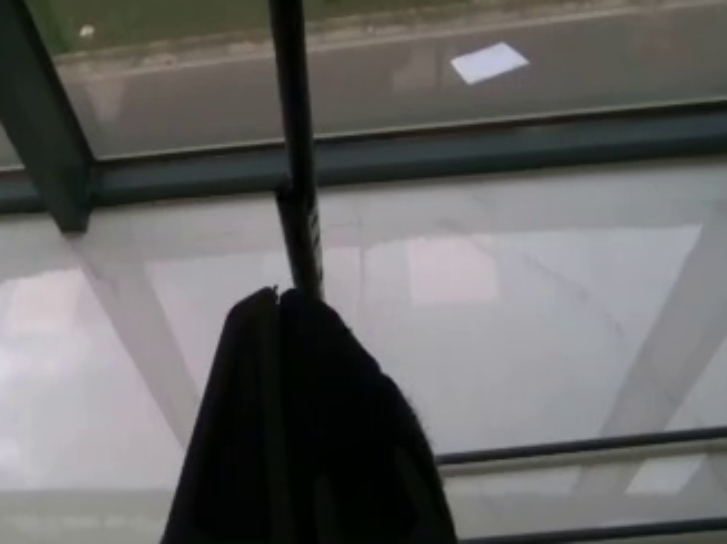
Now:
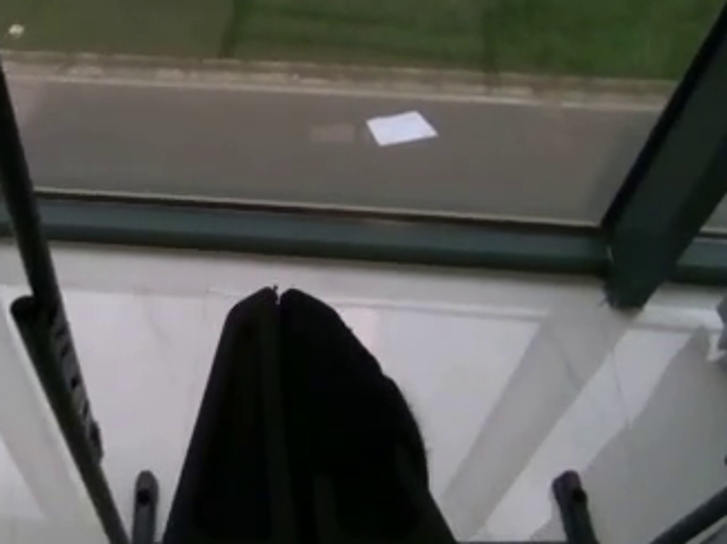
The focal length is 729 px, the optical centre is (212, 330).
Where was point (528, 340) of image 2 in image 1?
[704, 224]
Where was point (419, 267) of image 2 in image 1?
[574, 169]
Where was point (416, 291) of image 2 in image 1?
[576, 193]
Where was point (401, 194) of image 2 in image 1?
[546, 96]
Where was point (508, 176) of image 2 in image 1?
[663, 57]
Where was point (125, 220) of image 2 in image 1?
[267, 168]
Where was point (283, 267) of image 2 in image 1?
[428, 190]
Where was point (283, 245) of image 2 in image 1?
[429, 168]
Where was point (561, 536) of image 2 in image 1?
out of view
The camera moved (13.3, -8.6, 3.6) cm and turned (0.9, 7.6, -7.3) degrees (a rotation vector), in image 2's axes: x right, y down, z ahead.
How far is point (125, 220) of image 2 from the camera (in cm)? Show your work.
In image 1: (267, 168)
Lens distortion: small
Corrected for the turn = (267, 168) rotated by (-0.9, -7.6, 7.3) degrees = (190, 183)
Shift in x = 190 - 125 = 65 px
Pixels from centre = 190 - 212 = -22 px
Depth = (focal length · move right - pixels from centre · move ahead) / shift = (729 · 13.3 - (-22) · 3.6) / 65 = (9695.7 - (-79.2)) / 65 = 9774.9 / 65 = 150.4 cm
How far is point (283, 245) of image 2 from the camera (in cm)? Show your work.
In image 1: (429, 168)
Lens distortion: small
Corrected for the turn = (429, 168) rotated by (-0.9, -7.6, 7.3) degrees = (344, 207)
Shift in x = 344 - 283 = 61 px
Pixels from centre = 344 - 212 = 132 px
Depth = (focal length · move right - pixels from centre · move ahead) / shift = (729 · 13.3 - 132 · 3.6) / 61 = (9695.7 - 475.2) / 61 = 9220.5 / 61 = 151.2 cm
